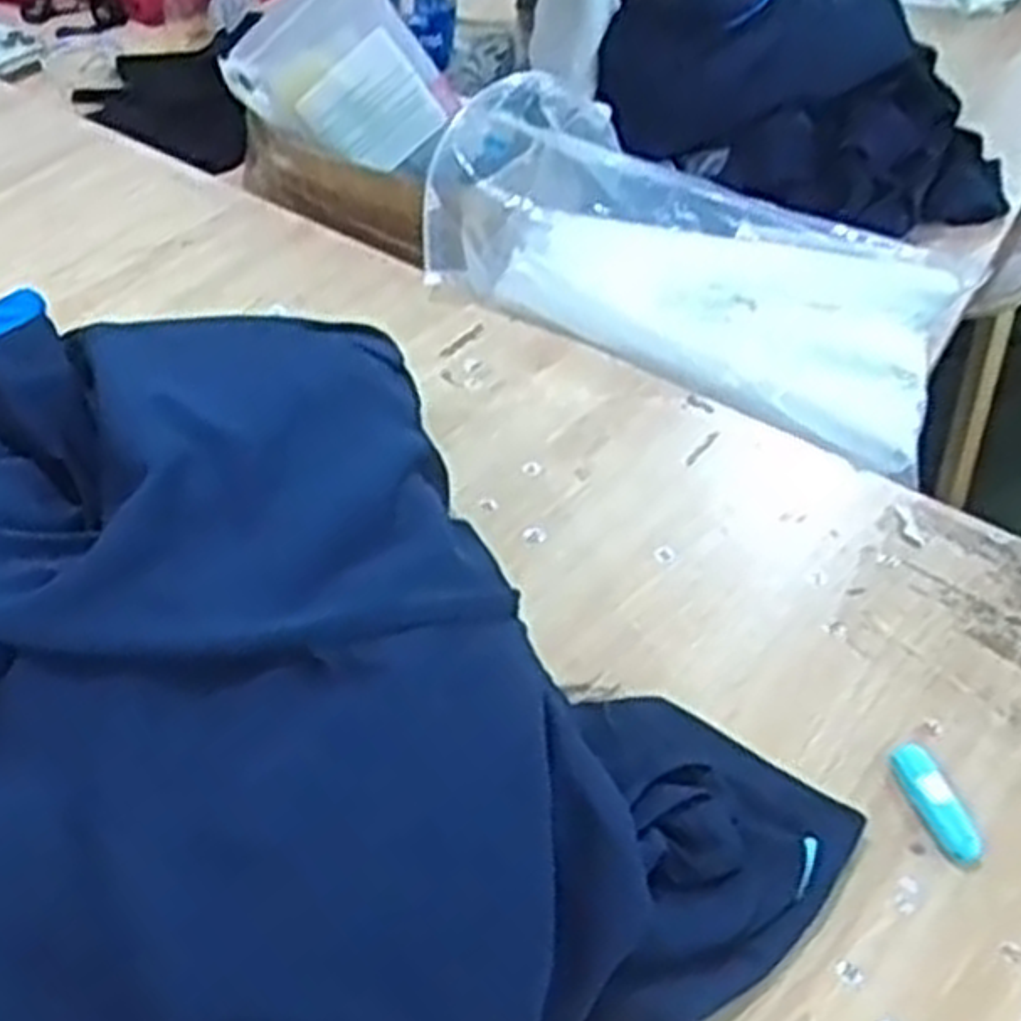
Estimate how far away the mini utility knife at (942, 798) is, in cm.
64.9
